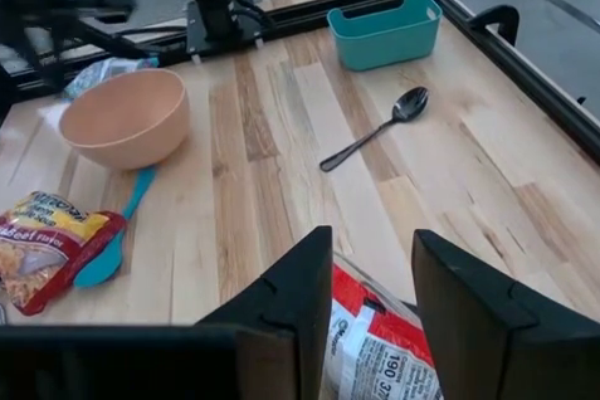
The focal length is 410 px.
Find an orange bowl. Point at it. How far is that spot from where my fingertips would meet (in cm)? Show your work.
Where the fingertips would meet: at (375, 244), depth ≈ 10.9 cm
Orange bowl: at (125, 123), depth ≈ 54.1 cm
Forward = object depth − fingertip depth = 54.1 − 10.9 = 43.2 cm
Right of the fingertips ≈ -29.1 cm
Down from the fingertips ≈ -8.7 cm
Total distance = √(forward² + right² + down²) = √(43.2² + (-29.1)² + (-8.7)²) = 52.8 cm
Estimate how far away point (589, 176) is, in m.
0.41
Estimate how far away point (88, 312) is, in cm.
37.8
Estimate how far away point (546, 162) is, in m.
0.43
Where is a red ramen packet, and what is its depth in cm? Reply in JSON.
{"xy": [43, 238], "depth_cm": 38.7}
